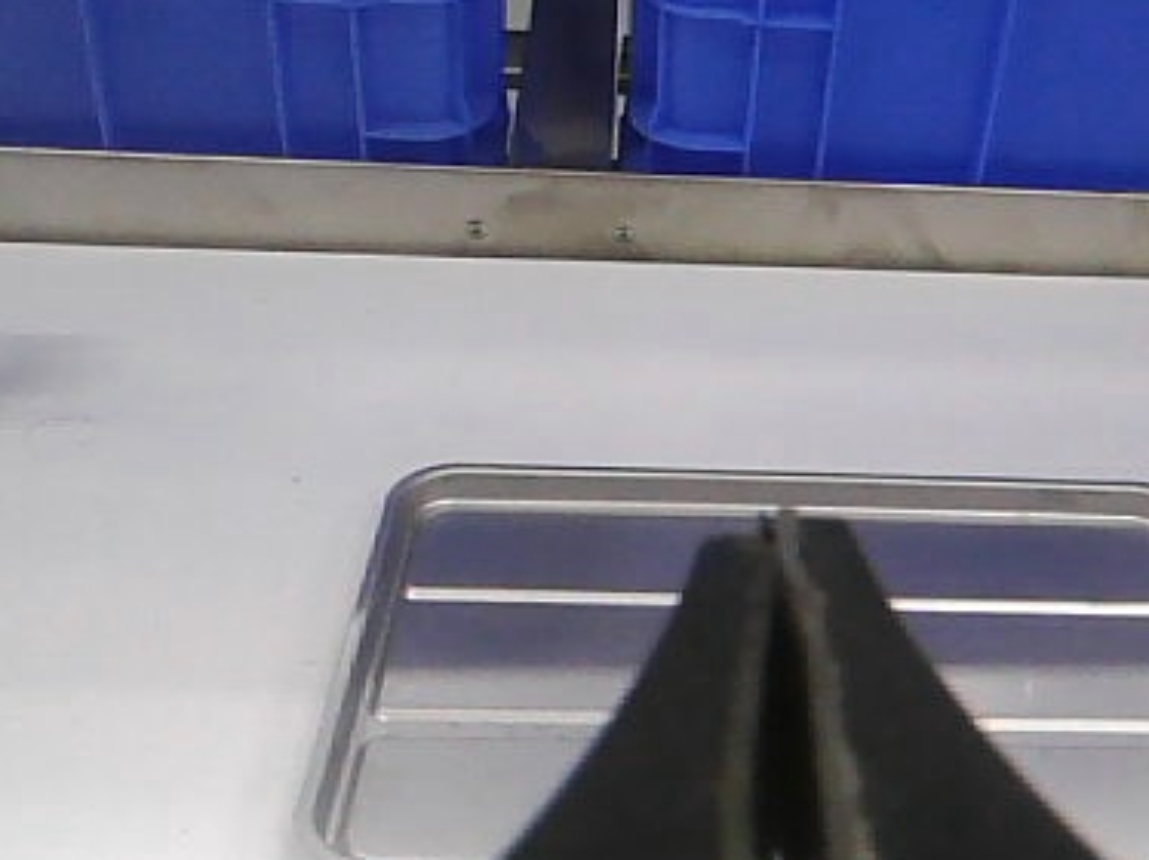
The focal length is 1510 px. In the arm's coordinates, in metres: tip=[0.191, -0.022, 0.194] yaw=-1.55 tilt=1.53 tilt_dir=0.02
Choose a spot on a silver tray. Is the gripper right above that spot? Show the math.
Silver tray: pixel (1082, 615)
Spot straight below the gripper: below the picture
Gap right in the picture ≈ 0.093 m
Gap up in the picture ≈ 0.244 m
Picture right, in the arm's axes = (cos(yaw), sin(yaw)) = (cos(-1.55), sin(-1.55)) = (0.021, -1.000)
Picture up, in the arm's axes = (-sin(yaw), cos(yaw)) = (1.000, 0.021)
Move = gap right × picture right + gap up × picture up = 0.093 × (0.021, -1.000) + 0.244 × (1.000, 0.021) = (0.246, -0.088) m
Goal = tip + move = (0.191, -0.022) + (0.246, -0.088) = (0.437, -0.110) m
Distance to move = √(0.246² + (-0.088)²) = 0.261 m
Lined up (within 0.02 m)? 0.261 ≥ 0.02, so no
